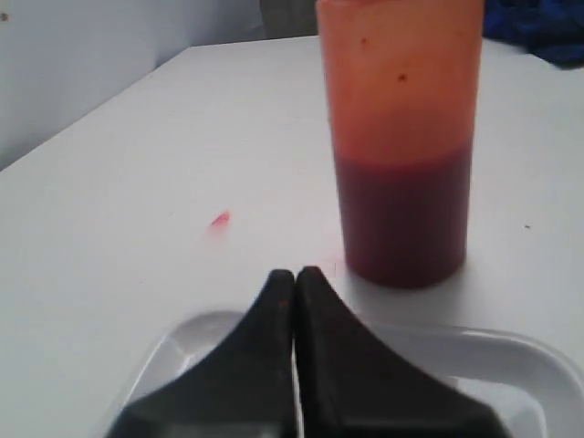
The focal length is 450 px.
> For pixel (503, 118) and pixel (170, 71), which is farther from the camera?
Out of pixel (503, 118) and pixel (170, 71), the one further from the camera is pixel (170, 71).
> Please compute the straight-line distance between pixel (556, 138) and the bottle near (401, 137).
The distance from pixel (556, 138) to the bottle near (401, 137) is 8.4 in.
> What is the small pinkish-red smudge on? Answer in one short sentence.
The smudge is on the white tabletop.
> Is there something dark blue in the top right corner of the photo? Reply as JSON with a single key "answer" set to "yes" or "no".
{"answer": "yes"}
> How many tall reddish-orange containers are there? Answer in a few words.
Just one.
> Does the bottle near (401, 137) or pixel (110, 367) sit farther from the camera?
Given the bottle near (401, 137) and pixel (110, 367), the farther one from the lens is pixel (110, 367).
